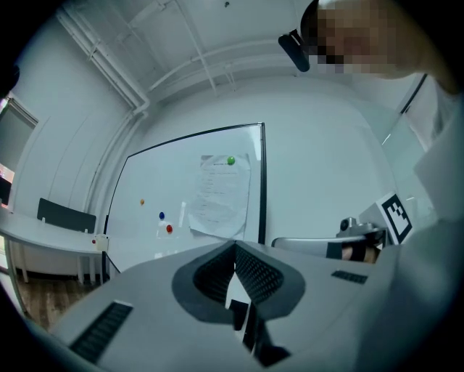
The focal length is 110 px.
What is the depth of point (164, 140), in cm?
130.4
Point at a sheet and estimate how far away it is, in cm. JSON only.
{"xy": [218, 197], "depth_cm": 37.7}
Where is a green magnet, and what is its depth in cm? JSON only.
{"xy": [230, 160], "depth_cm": 41.2}
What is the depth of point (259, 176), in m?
0.360
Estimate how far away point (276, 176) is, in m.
0.753
